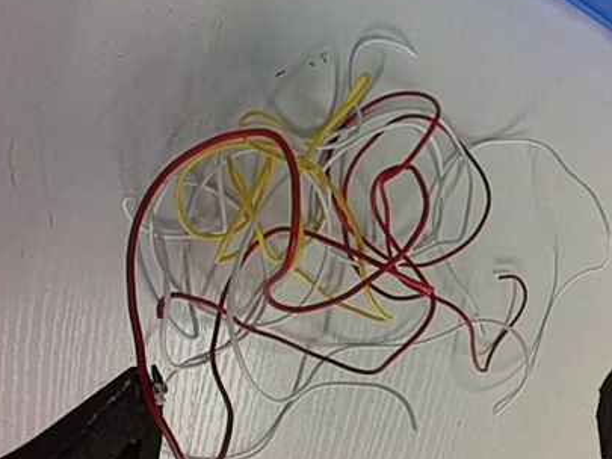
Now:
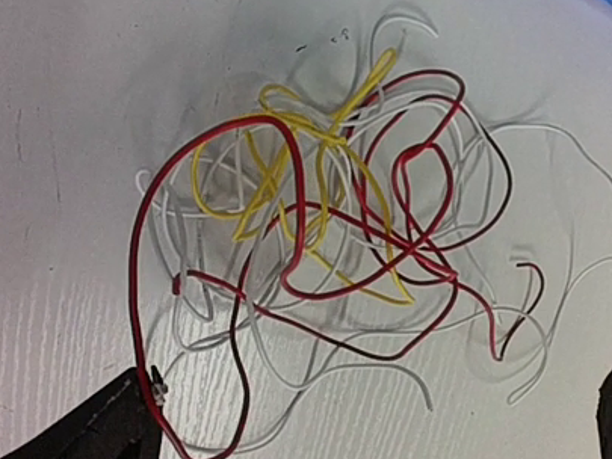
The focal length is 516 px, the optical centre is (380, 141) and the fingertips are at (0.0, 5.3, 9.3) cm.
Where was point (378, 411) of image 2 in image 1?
[365, 421]
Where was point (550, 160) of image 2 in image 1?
[532, 174]
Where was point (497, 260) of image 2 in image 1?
[479, 273]
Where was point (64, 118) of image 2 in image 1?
[54, 147]
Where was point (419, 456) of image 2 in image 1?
out of view
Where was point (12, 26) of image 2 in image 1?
[3, 55]
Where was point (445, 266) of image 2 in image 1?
[422, 282]
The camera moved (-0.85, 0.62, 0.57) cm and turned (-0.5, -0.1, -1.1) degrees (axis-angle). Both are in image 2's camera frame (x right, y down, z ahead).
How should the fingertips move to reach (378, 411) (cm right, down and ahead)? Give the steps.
In image 1: (365, 421)
Lens distortion: too large to triangulate
Depth by eye ≈ 21.1 cm
Right of the camera ≈ -0.1 cm
Down from the camera ≈ 12.2 cm
From the fingertips = (right, down, depth) - fingertips = (-0.1, 12.2, 21.1) - (0.0, 5.3, 9.3) = (-0.1, 6.9, 11.8) cm
Between the fingers? no
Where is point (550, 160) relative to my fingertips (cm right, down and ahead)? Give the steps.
In image 1: (532, 174)
Lens distortion: too large to triangulate
Depth by eye ≈ 25.8 cm
Right of the camera ≈ 8.8 cm
Down from the camera ≈ 1.0 cm
From the fingertips = (right, down, depth) - fingertips = (8.8, 1.0, 25.8) - (0.0, 5.3, 9.3) = (8.8, -4.3, 16.5) cm
Between the fingers? no
